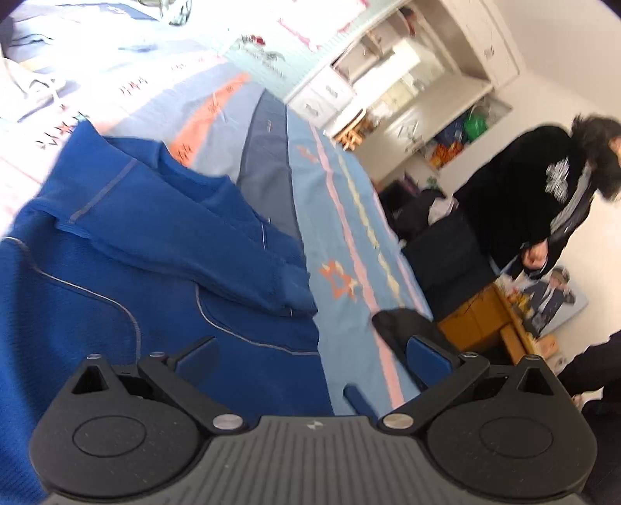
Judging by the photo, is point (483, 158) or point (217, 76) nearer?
point (217, 76)

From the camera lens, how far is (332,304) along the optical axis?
0.517 metres

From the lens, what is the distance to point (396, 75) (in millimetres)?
3757

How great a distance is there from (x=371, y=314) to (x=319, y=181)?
0.484 meters

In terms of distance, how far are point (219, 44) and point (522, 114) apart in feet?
8.600

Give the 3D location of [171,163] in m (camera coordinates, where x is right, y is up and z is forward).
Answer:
(-0.223, 0.164, 0.395)

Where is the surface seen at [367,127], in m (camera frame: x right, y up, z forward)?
(0.974, 2.540, 4.768)

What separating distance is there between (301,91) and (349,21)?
28.98 inches

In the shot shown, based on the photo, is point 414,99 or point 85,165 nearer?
point 85,165

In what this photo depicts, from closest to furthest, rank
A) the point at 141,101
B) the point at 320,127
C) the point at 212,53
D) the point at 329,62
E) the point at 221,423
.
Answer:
the point at 221,423
the point at 141,101
the point at 212,53
the point at 329,62
the point at 320,127

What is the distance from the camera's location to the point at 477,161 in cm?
211.4

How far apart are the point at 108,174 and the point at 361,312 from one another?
50.6 centimetres

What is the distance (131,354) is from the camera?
0.210 meters

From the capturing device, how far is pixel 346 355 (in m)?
0.449

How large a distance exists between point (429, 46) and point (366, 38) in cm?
103.4

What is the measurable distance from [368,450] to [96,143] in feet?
1.393

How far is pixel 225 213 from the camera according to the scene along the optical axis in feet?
1.407

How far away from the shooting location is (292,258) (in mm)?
463

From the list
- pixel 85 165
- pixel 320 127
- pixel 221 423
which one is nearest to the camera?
pixel 221 423

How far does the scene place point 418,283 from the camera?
3.390ft

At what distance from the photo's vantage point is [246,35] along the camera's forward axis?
5.343 feet

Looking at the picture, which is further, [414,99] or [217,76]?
[414,99]

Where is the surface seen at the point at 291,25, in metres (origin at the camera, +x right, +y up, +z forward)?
(-0.170, 1.849, 1.624)
